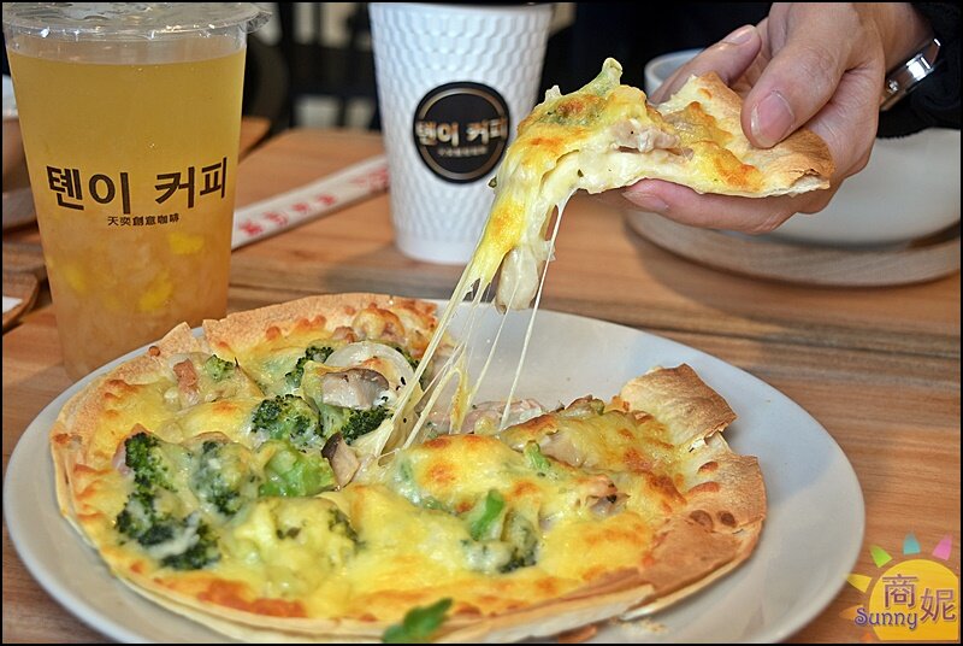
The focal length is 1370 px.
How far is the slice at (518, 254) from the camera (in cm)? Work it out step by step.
Edge pixels: (380, 447), (828, 150)
Real span ≈ 18.9 cm
Span in the image = √((828 - 380)² + (447 - 150)²) = 538 px
Depth = focal length · real span / span in the image = 1370 · 18.9 / 538 = 48.1 cm
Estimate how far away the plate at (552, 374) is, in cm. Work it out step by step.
Edge pixels: (5, 473), (857, 473)
Real span ≈ 29.1 cm
Span in the image = 857 - 5 = 852 px
Depth = focal length · real span / span in the image = 1370 · 29.1 / 852 = 46.8 cm
